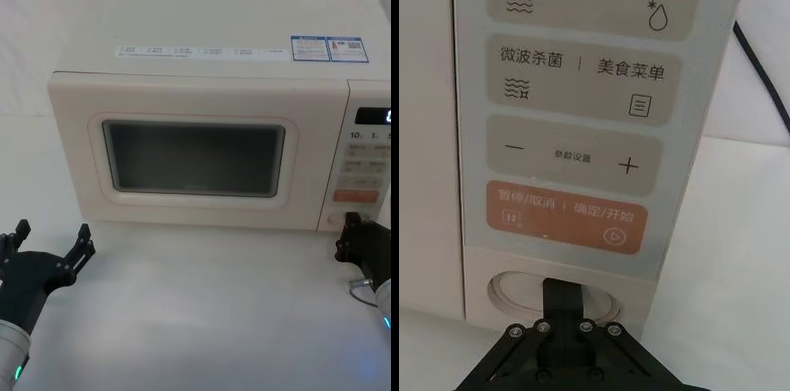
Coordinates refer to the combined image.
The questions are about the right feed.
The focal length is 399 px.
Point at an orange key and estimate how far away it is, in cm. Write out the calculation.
Pixel: (564, 218)
Endpoints: (486, 204), (644, 231)
Span in the image = sqrt((644 - 486)**2 + (231 - 204)**2) = 160 px
Real span ~ 5.9 cm
Depth = focal length * real span / span in the image = 399 * 5.9 / 160 = 14.7 cm
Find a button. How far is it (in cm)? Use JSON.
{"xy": [523, 291], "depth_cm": 17.1}
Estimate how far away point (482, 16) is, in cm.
11.6
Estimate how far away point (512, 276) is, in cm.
16.6
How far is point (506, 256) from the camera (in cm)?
16.0
